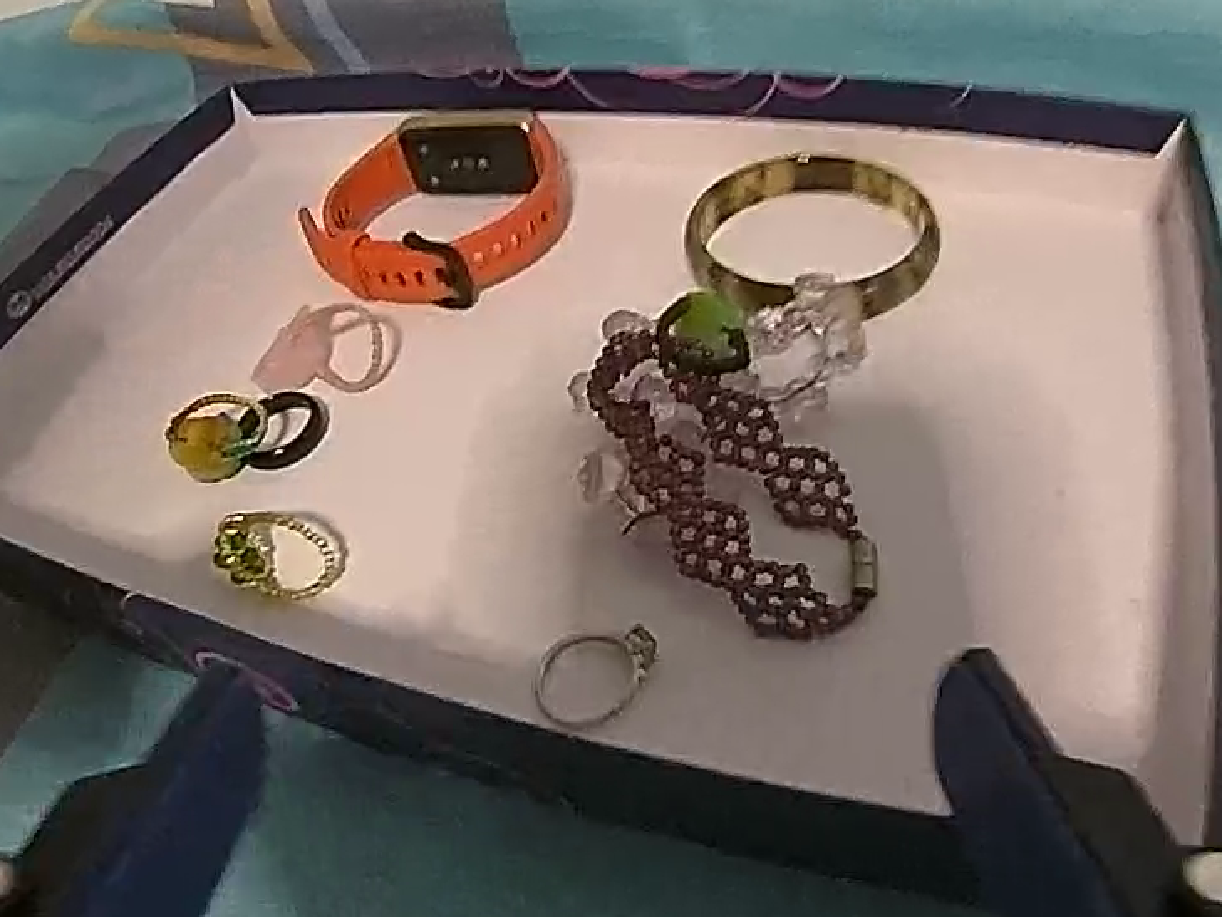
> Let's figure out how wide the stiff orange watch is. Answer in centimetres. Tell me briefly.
I'd estimate 6.9 cm.
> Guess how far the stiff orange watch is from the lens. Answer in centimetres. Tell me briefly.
The depth is 28.4 cm.
